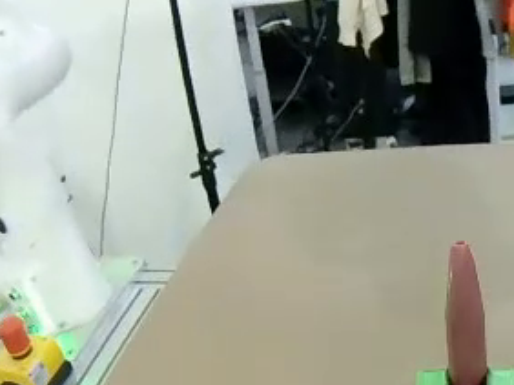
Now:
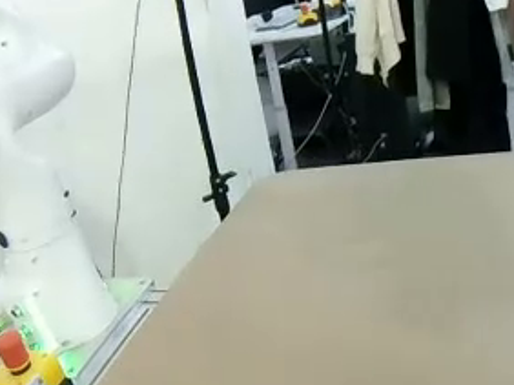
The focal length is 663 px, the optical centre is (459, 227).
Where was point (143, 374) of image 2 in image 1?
[150, 365]
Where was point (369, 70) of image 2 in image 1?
[351, 42]
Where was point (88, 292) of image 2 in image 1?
[83, 275]
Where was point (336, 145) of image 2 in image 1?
[314, 109]
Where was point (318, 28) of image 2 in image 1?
out of view
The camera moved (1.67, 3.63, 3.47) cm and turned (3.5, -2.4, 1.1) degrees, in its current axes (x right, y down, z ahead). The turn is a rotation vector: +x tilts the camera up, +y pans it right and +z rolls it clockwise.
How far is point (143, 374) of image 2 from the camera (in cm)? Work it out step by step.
Match in image 1: (150, 365)
Lens distortion: too large to triangulate
Depth ≈ 50.5 cm
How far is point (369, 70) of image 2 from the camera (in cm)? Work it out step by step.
Match in image 1: (351, 42)
Lens distortion: too large to triangulate
Depth ≈ 190.5 cm
